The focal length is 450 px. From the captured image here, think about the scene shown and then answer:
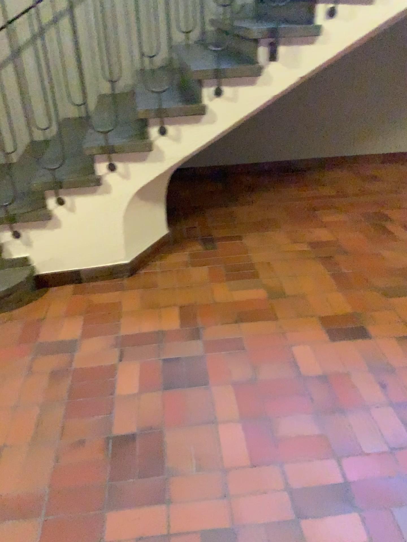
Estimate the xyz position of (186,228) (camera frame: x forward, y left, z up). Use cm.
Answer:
(331, 12, 27)

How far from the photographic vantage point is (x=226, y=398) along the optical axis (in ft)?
6.15

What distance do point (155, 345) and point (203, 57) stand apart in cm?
174

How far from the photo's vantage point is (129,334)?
2.26 m

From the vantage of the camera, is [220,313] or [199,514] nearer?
[199,514]

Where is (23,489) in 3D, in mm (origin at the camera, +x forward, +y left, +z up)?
(1555, 620, -776)

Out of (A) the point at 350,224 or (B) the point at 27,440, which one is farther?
(A) the point at 350,224

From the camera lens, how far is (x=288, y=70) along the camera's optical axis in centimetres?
233

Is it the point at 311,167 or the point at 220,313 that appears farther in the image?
the point at 311,167

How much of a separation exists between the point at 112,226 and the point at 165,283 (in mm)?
454

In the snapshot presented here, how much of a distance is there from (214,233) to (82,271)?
1.00 m

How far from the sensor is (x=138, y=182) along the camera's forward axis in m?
2.51

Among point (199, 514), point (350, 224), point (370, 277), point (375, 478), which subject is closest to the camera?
point (199, 514)

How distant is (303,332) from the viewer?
2.23 metres

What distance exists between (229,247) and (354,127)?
212 cm

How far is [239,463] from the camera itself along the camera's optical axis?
1.61 meters

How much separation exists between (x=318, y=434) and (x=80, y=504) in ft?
2.89

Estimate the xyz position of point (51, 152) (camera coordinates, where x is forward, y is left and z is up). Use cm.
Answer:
(298, 101, 75)

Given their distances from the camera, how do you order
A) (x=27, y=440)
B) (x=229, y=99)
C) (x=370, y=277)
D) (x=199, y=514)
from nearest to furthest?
(x=199, y=514), (x=27, y=440), (x=229, y=99), (x=370, y=277)

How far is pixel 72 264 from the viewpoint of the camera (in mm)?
2682

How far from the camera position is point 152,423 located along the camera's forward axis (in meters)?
1.77

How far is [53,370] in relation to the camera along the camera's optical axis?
2055mm

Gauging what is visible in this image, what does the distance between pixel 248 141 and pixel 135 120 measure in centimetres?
201
